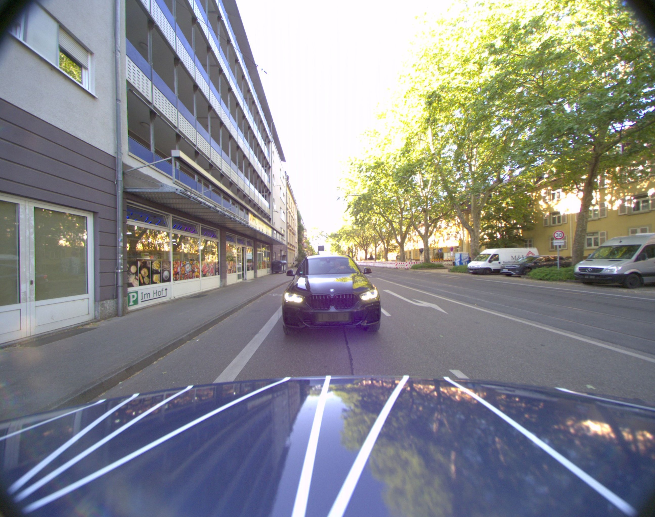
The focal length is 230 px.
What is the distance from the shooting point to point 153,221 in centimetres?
821

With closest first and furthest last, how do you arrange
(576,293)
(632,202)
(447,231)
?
(576,293) < (632,202) < (447,231)

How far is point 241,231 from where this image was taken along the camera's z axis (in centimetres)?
1296

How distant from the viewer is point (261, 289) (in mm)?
12478

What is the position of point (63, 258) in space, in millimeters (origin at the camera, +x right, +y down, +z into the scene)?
(-5344, -54, 4631)

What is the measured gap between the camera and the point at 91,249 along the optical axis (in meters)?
5.10

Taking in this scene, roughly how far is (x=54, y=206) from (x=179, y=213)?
3643 millimetres

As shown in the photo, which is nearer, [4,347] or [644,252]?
[4,347]

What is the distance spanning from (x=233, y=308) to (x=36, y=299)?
417 cm

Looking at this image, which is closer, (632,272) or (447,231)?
(632,272)

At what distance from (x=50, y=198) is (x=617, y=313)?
44.2 ft

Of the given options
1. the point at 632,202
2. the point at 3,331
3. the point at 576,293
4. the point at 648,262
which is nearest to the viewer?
the point at 3,331

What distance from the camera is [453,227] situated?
47004mm

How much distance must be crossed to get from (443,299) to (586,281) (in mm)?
9040

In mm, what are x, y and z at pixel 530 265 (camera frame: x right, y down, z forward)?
(14994, 368, 17133)

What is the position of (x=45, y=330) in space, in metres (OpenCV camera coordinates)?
(-5.28, 1.29, 4.29)

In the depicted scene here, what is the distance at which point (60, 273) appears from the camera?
15.0 feet

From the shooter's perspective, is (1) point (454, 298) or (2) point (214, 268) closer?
(1) point (454, 298)

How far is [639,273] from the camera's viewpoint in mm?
10763

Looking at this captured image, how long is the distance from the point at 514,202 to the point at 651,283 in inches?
811

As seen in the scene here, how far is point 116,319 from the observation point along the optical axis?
5515 millimetres

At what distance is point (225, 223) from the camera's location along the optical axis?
992 centimetres

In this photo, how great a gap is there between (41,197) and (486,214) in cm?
3924
